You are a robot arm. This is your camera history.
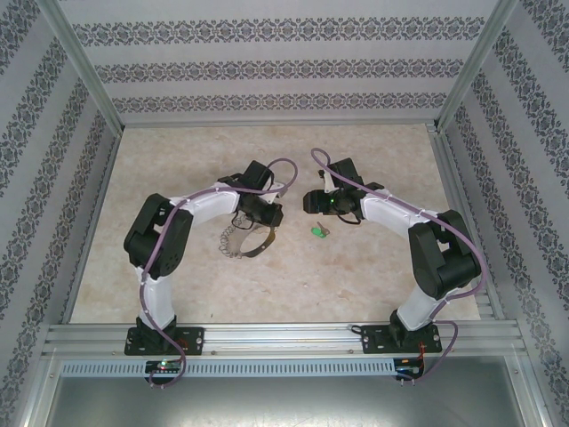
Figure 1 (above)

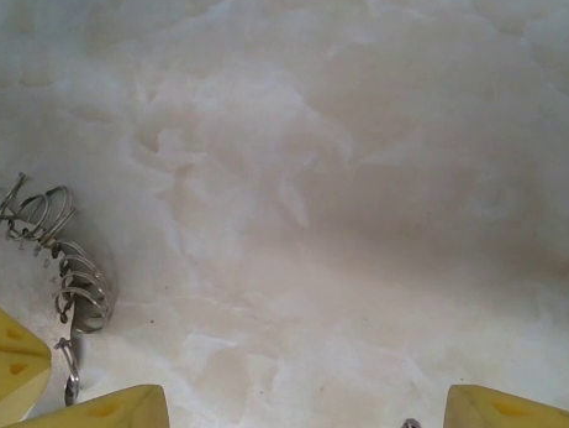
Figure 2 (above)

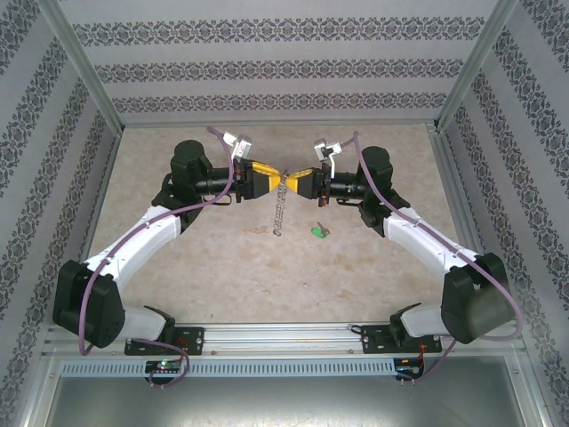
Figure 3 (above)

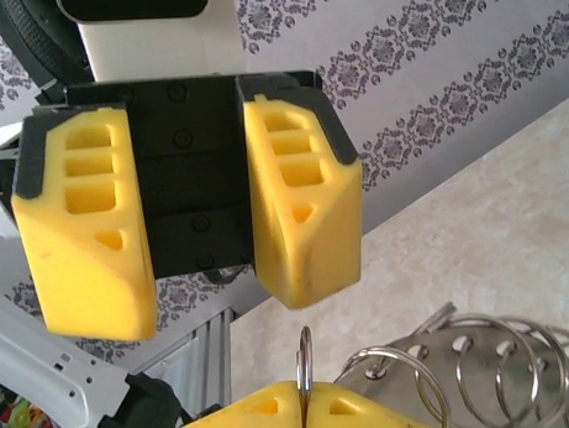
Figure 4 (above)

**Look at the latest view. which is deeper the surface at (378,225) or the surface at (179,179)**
the surface at (378,225)

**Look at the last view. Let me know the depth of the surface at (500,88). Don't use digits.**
seventy-three centimetres

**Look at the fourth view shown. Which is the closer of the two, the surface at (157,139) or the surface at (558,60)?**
the surface at (157,139)

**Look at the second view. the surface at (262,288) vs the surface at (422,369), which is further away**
the surface at (262,288)

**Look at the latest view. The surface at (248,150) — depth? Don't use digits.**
fourteen centimetres

